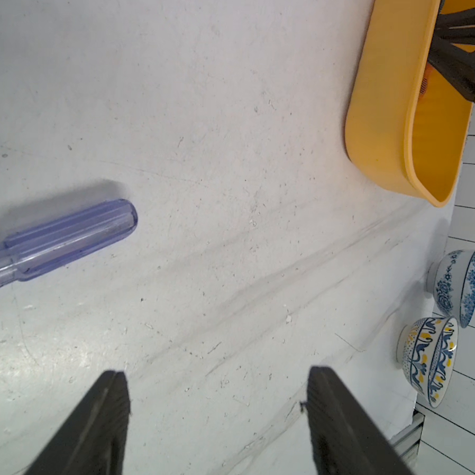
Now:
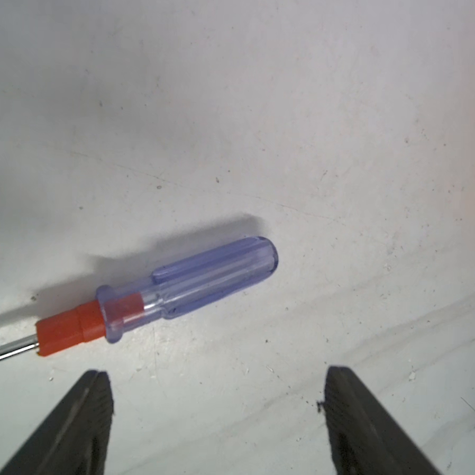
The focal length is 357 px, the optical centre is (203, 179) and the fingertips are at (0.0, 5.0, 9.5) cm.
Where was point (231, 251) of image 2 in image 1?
[90, 213]
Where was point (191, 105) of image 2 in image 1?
[31, 75]
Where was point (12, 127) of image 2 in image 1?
out of view
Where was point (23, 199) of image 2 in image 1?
out of view
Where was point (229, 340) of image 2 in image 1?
[102, 301]
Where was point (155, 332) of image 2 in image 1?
[14, 299]
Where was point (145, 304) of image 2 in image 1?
out of view
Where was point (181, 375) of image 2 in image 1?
[53, 342]
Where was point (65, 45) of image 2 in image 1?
out of view
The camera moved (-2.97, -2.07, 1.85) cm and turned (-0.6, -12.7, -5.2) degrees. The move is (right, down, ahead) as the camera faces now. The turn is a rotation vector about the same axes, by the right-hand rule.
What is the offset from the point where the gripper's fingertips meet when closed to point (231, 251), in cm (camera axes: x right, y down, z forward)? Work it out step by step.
In image 1: (90, 213)
Lens distortion: small
Without the rotation = (90, 213) rotated by (0.6, 12.7, 5.2) degrees = (170, 201)
Shift in x = 170 - 231 = -61 px
Pixels from centre = 170 - 203 = -33 px
Depth = (focal length * move right - pixels from centre * move ahead) / shift = (357 * (-2.97) - (-33) * 1.85) / (-61) = (-1060.29 - (-61.05)) / (-61) = -999.24 / (-61) = 16.4 cm
Right of the camera ~ 1.3 cm
Down from the camera ~ 3.1 cm
From the fingertips = (right, down, depth) - fingertips = (1.3, 3.1, 16.4) - (0.0, 5.0, 9.5) = (1.3, -1.9, 6.9) cm
Is that point where the fingertips would close? no
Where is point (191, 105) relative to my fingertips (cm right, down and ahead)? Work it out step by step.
In image 1: (31, 75)
Lens distortion: small
Without the rotation = (31, 75) rotated by (0.6, 12.7, 5.2) degrees = (129, 68)
Shift in x = 129 - 191 = -62 px
Pixels from centre = 129 - 203 = -74 px
Depth = (focal length * move right - pixels from centre * move ahead) / shift = (357 * (-2.97) - (-74) * 1.85) / (-62) = (-1060.29 - (-136.9)) / (-62) = -923.39 / (-62) = 14.9 cm
Right of the camera ~ -0.5 cm
Down from the camera ~ -2.9 cm
From the fingertips = (right, down, depth) - fingertips = (-0.5, -2.9, 14.9) - (0.0, 5.0, 9.5) = (-0.5, -7.9, 5.4) cm
Is that point where the fingertips would close? no
